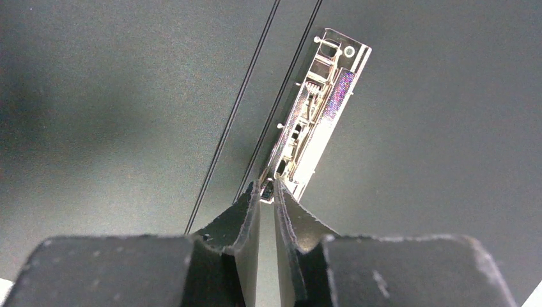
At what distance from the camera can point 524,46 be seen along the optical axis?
158 millimetres

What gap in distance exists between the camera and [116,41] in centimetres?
13.8

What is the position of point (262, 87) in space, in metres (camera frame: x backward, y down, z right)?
(-0.150, -0.036, -0.004)

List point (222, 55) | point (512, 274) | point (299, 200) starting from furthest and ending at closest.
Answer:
point (512, 274), point (299, 200), point (222, 55)

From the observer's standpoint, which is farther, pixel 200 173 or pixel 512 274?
pixel 512 274

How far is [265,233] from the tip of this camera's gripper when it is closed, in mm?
41

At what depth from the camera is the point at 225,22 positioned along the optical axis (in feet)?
0.459

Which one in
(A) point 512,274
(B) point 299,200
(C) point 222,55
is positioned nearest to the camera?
(C) point 222,55

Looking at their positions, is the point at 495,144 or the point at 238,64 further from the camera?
the point at 495,144

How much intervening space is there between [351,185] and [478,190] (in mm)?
88

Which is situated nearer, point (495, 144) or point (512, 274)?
point (495, 144)

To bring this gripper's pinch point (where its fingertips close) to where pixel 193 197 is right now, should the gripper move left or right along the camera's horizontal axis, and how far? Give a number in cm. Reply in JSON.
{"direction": "left", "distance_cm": 4.4}

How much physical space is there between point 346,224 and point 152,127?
0.431 ft

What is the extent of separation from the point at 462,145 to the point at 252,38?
143 mm

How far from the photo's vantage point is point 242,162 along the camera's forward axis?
16.0cm

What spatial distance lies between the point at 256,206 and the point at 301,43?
92 millimetres

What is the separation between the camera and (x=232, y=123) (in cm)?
15.4

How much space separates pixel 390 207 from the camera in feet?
0.584

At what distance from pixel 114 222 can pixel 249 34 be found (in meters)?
0.133

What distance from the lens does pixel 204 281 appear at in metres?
0.036

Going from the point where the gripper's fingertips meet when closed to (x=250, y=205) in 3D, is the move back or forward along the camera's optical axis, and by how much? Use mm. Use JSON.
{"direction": "back", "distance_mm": 45}

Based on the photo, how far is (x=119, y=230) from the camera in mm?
165

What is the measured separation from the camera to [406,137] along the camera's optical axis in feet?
0.545

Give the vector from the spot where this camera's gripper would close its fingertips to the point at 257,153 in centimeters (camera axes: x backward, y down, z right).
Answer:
(-1.1, -1.8, -0.6)

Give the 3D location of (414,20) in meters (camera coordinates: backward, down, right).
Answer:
(-0.149, -0.073, 0.079)

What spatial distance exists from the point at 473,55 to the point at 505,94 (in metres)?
0.033

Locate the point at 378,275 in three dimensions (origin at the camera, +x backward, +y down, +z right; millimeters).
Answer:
(-31, 14, 12)
